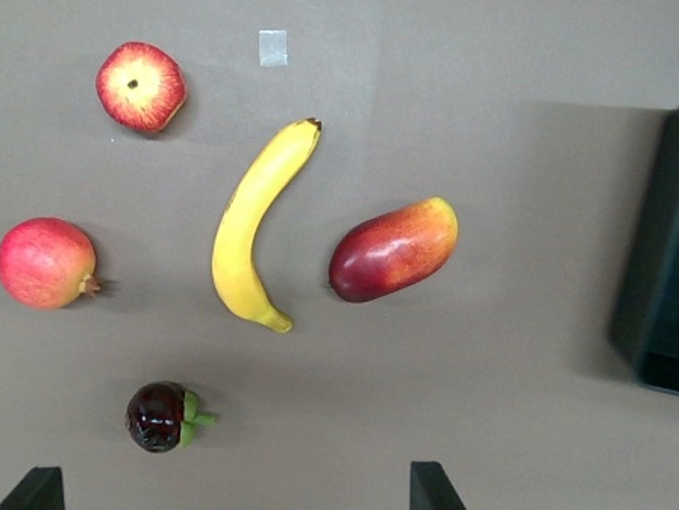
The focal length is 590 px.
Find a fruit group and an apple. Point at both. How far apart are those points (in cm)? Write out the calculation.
Fruit group: at (46, 255), depth: about 46.9 cm
Apple: at (140, 82), depth: about 45.1 cm
Gap across the image: about 15.5 cm
Depth gap = 46.9 - 45.1 = 1.8 cm
Total distance = sqrt(gap across the image^2 + depth gap^2) = sqrt(15.5^2 + 1.8^2) = 15.6 cm
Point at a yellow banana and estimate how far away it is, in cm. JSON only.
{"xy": [237, 283], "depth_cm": 50.9}
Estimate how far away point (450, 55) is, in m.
0.508
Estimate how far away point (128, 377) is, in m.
0.556
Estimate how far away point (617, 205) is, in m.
0.530
